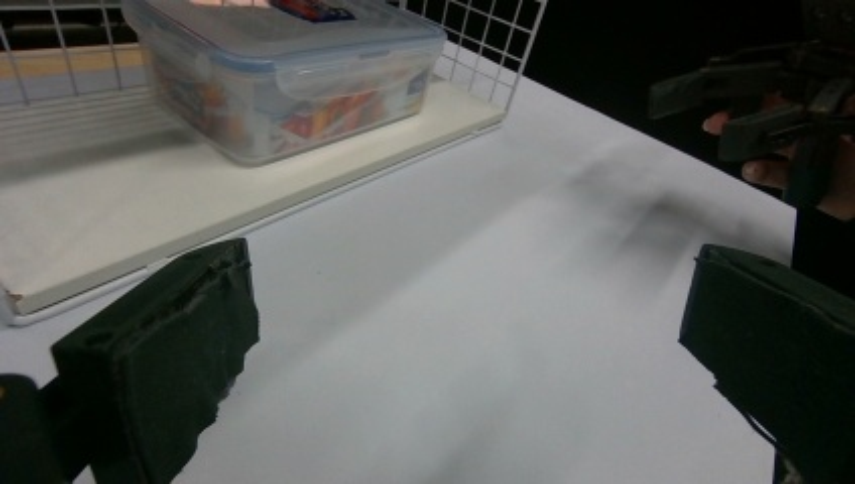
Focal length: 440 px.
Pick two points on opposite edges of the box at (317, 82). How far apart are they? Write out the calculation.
Physical size ≈ 19.6 cm
Opposite edges: (150, 82), (428, 82)
Size in the image = 428 − 150 = 278 px
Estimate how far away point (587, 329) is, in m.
0.247
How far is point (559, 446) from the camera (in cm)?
18.8
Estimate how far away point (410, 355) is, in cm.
20.7
